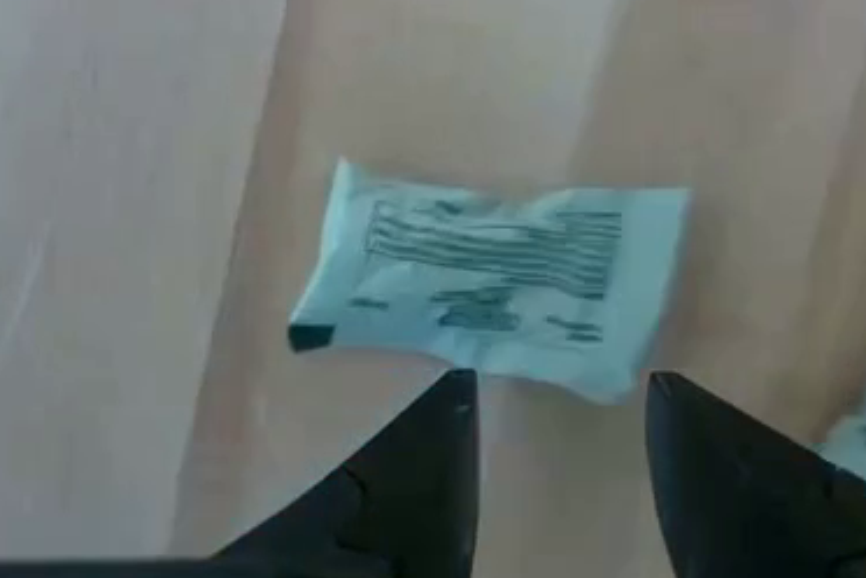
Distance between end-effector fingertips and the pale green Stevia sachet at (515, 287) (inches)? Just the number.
0.7
